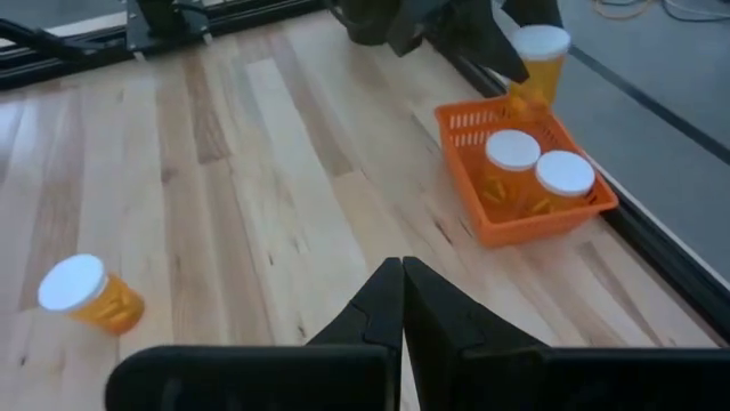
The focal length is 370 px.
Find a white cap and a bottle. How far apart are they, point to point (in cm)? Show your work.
White cap: pixel (74, 281), depth ≈ 27.2 cm
Bottle: pixel (513, 147), depth ≈ 32.3 cm
Offset in the image plane ≈ 36.0 cm
Depth offset = 32.3 − 27.2 = 5.1 cm
Distance = √(offset in the image plane² + depth offset²) = √(36.0² + 5.1²) = 36.4 cm
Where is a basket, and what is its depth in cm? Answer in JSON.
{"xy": [470, 120], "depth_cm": 39.0}
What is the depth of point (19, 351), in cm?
31.0
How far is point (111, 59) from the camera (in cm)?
56.8
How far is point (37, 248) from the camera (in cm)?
37.2
